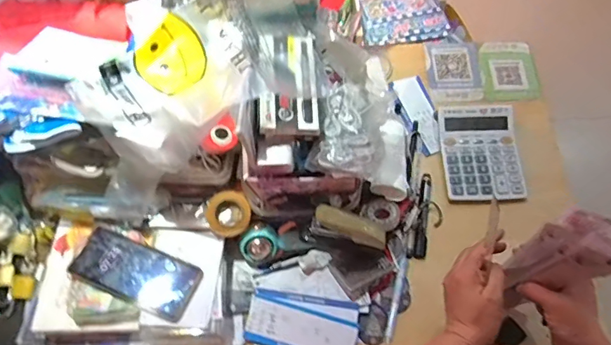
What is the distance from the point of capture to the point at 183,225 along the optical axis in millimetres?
666

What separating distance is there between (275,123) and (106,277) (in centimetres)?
30.4

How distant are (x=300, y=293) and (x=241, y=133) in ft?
0.849

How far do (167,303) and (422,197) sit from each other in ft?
1.340

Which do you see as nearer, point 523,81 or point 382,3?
point 523,81

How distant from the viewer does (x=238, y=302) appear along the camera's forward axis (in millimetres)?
670

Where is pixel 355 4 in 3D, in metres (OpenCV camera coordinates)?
(0.119, -0.397, 1.117)

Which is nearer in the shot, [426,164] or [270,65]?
[270,65]

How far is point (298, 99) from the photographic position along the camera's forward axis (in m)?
0.560

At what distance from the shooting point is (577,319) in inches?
19.05

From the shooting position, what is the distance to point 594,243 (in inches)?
16.81

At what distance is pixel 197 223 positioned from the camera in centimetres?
67.1

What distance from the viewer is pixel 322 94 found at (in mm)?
578

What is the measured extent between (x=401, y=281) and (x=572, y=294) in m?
0.231

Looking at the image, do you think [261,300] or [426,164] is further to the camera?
[426,164]

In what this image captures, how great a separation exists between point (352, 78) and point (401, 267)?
281 mm

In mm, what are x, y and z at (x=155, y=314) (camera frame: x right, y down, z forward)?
(-191, 180, 601)

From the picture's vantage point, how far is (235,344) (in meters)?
0.650

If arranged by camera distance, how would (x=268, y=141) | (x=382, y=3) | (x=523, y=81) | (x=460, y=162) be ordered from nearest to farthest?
1. (x=268, y=141)
2. (x=460, y=162)
3. (x=523, y=81)
4. (x=382, y=3)

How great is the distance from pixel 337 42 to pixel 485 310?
374 mm

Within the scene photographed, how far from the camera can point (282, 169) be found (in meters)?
0.578

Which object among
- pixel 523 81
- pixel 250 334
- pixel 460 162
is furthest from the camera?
pixel 523 81

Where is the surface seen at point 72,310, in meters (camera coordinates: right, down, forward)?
(-0.300, 0.177, 0.606)
